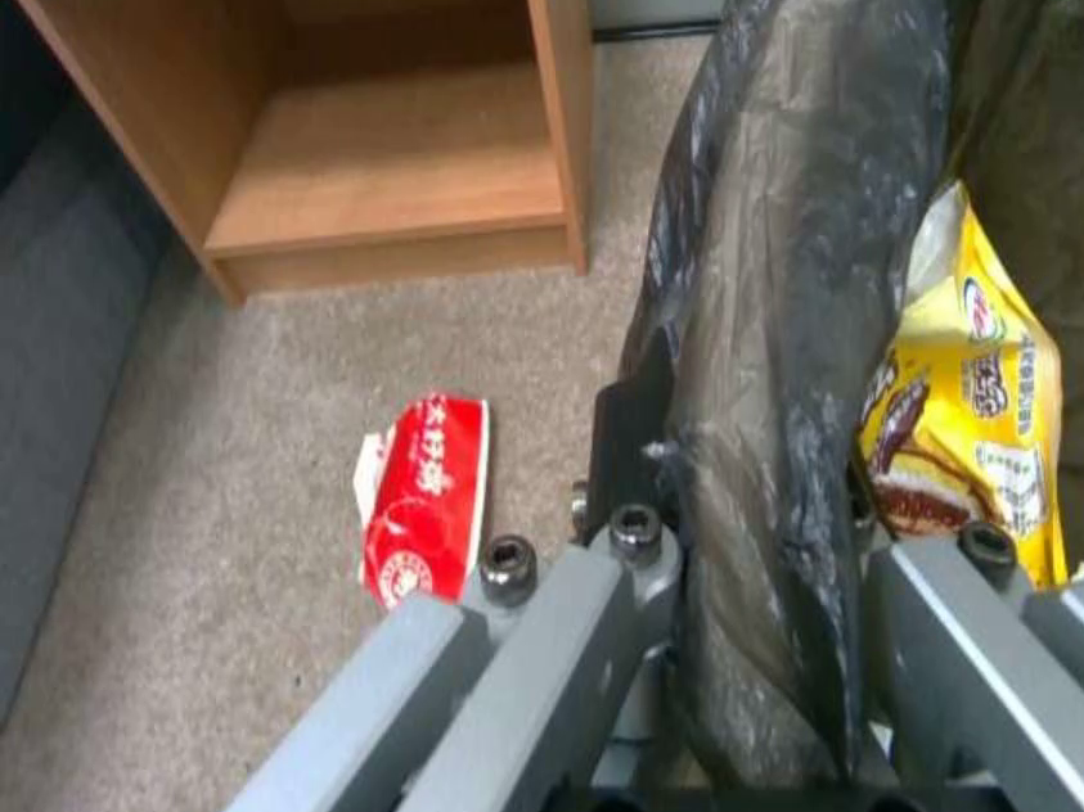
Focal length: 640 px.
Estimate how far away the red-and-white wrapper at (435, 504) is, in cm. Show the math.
True size ≈ 8.7 cm
Edge pixels: (375, 496), (482, 511)
Size in pixels = √((482 − 375)² + (511 − 496)²) = 108 px
Depth = focal length × true size / size in pixels = 640 × 8.7 / 108 = 51.6 cm
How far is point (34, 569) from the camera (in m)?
0.56
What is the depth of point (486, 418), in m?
0.59
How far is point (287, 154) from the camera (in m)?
0.71
